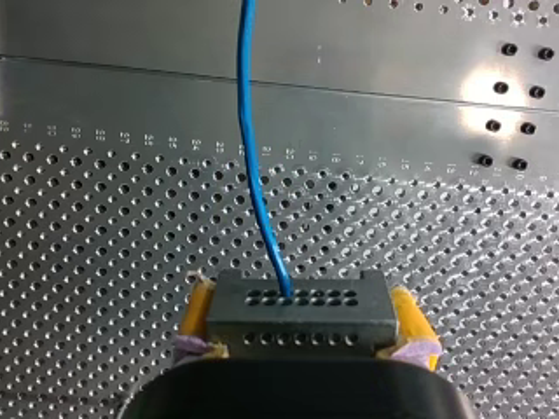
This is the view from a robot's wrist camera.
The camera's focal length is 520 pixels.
depth to the point at (2, 369): 0.51 m.
the point at (16, 318) distance from the point at (44, 210): 0.11 m.
lens-to-point at (502, 381) distance: 0.51 m.
the point at (138, 133) / the point at (434, 254) distance: 0.28 m.
distance camera to the point at (16, 318): 0.50 m.
the point at (44, 210) distance from viewpoint: 0.47 m.
camera-to-point at (310, 264) distance: 0.48 m.
straight-line distance the point at (310, 264) to the point at (502, 381): 0.23 m.
